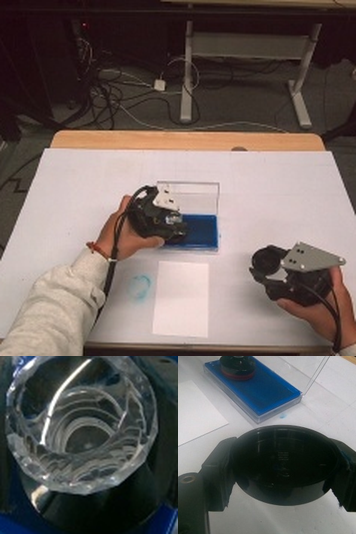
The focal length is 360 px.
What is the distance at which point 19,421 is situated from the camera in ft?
0.282

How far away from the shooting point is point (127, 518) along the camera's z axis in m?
0.106

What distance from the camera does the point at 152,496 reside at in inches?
4.15

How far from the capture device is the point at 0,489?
3.33 inches

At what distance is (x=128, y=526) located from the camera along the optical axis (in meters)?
0.106
